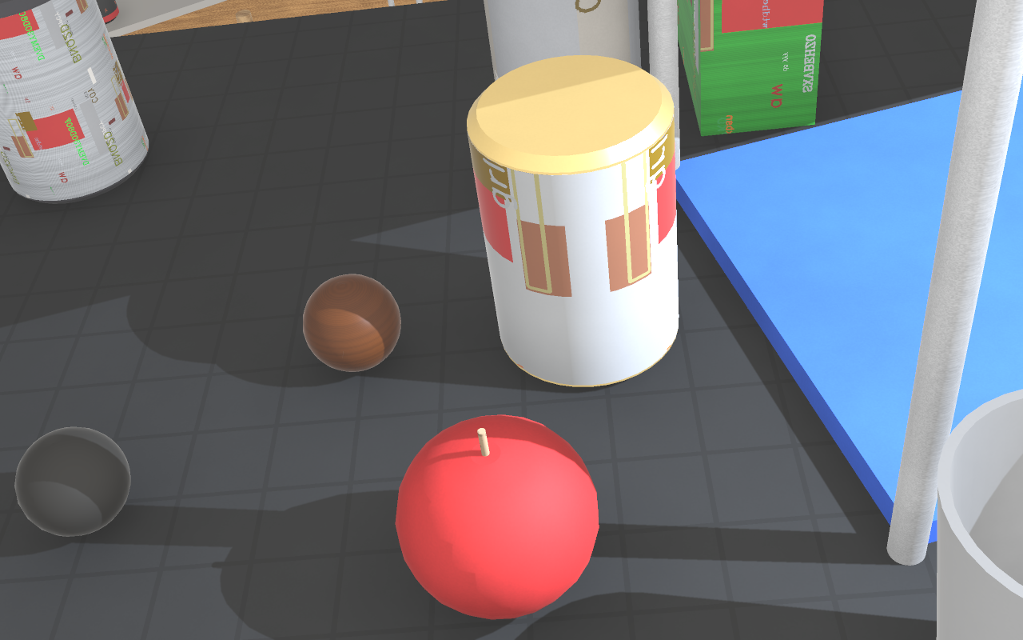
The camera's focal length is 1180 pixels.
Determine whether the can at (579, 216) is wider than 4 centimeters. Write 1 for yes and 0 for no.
1
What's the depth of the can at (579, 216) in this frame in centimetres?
40.4
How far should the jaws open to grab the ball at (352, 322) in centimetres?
3.8
